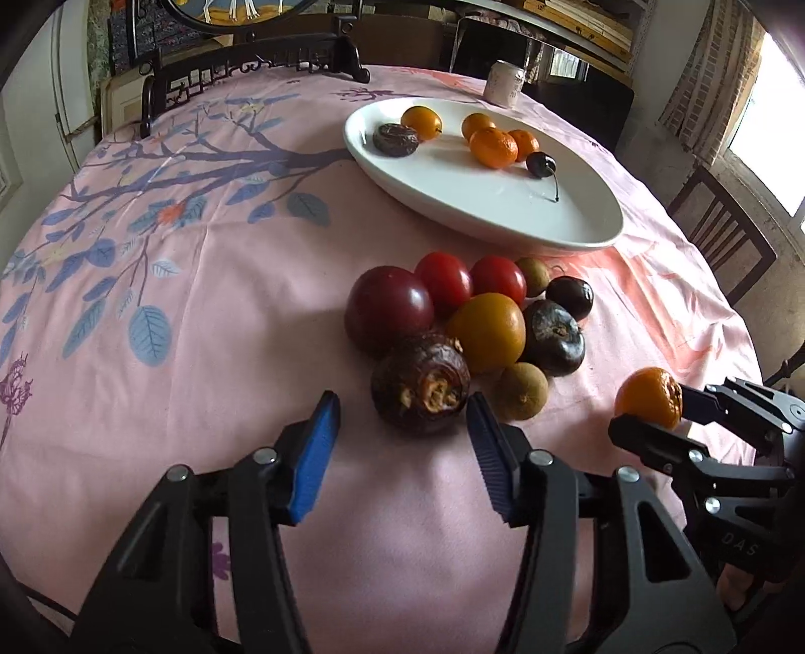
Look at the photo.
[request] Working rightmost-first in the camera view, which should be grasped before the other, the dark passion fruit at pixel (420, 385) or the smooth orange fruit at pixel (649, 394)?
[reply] the smooth orange fruit
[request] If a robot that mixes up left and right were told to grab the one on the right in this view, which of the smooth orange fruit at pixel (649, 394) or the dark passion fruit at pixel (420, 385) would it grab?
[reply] the dark passion fruit
